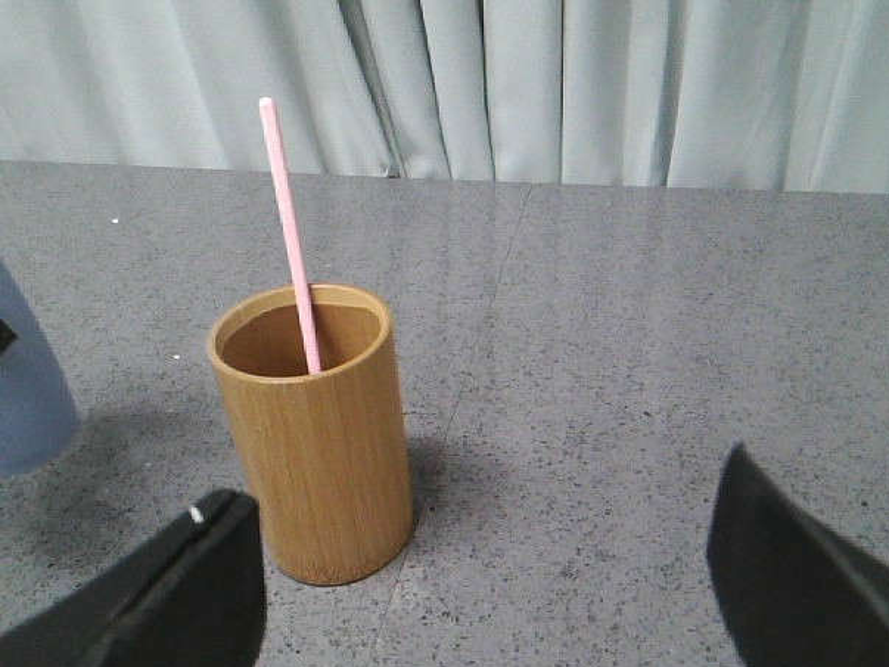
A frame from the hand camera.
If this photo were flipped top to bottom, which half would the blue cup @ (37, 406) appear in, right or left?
Left.

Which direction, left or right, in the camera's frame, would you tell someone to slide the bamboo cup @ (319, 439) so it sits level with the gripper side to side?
Right.

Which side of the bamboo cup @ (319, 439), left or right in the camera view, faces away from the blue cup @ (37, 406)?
Right.

